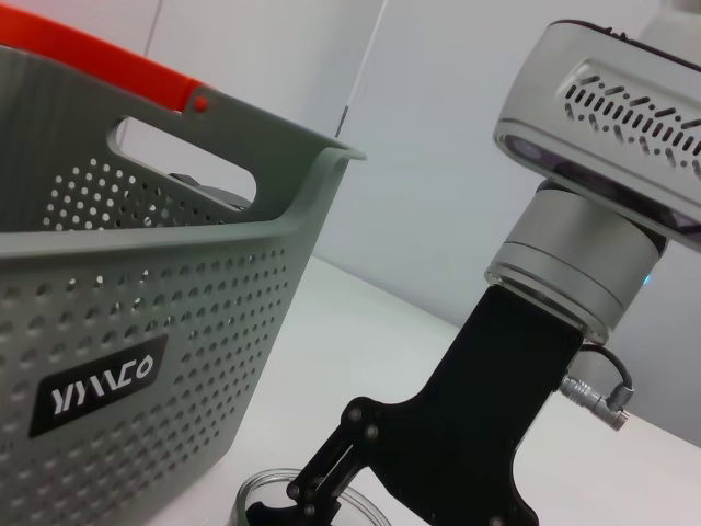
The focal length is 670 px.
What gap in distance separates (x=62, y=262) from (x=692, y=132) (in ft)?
0.623

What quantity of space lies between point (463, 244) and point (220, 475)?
1.813 feet

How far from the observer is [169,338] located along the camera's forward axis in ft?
0.805

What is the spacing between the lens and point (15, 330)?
0.178 metres

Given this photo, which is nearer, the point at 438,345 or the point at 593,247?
the point at 593,247

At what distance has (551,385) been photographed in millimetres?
259

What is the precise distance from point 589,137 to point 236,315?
15.8 cm

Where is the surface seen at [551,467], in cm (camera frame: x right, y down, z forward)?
(17.1, 16.4, 55.2)

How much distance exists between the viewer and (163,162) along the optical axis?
0.614m

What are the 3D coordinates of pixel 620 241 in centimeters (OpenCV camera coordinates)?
(10.3, -1.0, 25.0)

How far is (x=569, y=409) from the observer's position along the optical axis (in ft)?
2.328

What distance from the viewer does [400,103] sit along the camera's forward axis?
85.9 cm

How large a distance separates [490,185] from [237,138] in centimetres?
50.7

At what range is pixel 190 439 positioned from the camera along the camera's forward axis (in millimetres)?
309

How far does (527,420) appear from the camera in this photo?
0.851 ft

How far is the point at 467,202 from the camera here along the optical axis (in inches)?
33.50

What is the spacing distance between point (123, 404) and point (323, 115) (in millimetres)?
653

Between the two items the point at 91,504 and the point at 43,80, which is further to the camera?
the point at 43,80

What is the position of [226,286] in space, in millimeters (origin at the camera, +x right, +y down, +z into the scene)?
(-47, 8, 269)

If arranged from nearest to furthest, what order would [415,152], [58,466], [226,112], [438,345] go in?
[58,466] → [226,112] → [438,345] → [415,152]

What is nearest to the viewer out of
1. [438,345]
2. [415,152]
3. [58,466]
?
[58,466]

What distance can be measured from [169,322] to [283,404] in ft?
0.832
